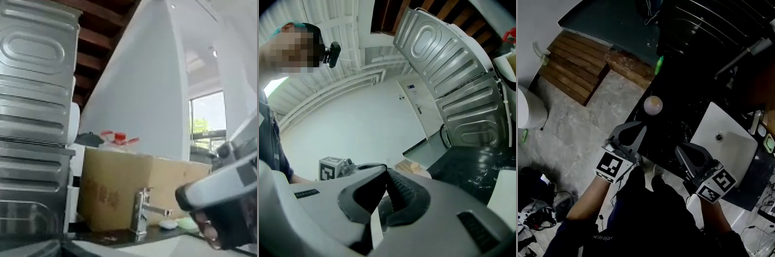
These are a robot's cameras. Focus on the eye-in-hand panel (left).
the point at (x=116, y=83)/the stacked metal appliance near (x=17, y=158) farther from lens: The point at (x=116, y=83).
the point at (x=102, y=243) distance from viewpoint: 0.41m.
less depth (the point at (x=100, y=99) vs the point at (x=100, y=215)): The point at (x=100, y=215).
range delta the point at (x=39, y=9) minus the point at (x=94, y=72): -1.32m.
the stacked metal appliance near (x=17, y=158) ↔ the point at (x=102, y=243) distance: 0.47m.
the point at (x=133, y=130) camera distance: 1.65m.
